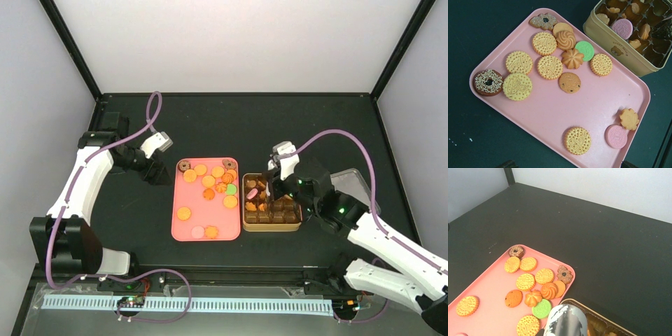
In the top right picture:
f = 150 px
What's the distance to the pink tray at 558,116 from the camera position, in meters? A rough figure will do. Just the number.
0.28
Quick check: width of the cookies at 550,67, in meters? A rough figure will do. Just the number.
0.05
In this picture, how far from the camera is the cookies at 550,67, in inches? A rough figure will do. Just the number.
11
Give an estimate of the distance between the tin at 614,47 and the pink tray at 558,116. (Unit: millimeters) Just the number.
179
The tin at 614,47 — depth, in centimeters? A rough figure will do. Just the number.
31
